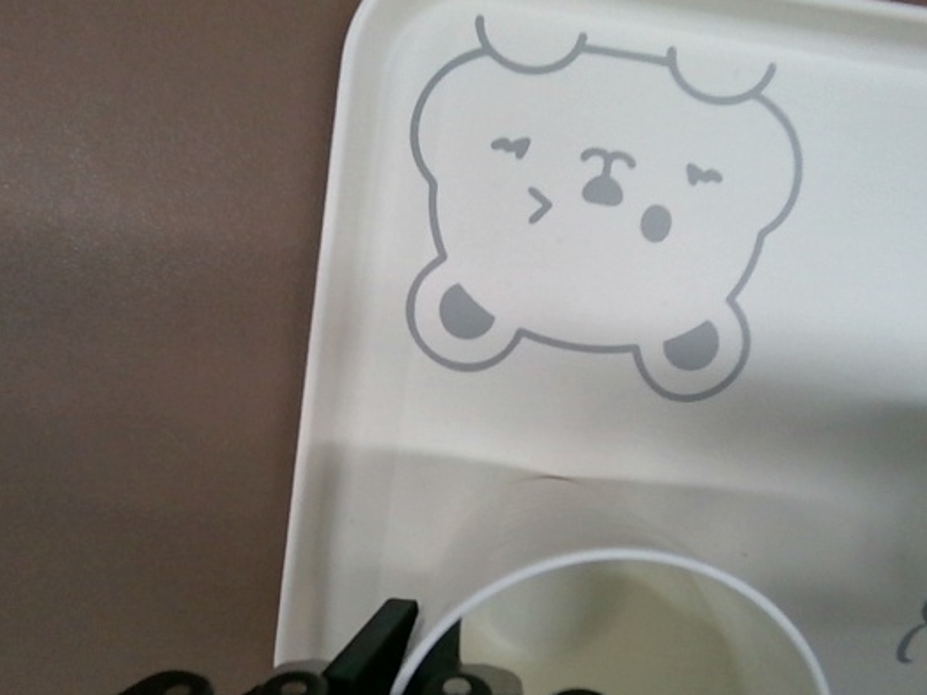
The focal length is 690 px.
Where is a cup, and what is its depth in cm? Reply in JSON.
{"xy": [569, 596], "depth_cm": 19.5}
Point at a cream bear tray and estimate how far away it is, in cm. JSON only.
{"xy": [672, 229], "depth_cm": 18.2}
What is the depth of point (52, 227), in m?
0.183
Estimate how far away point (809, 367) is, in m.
0.188
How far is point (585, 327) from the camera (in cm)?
18.6
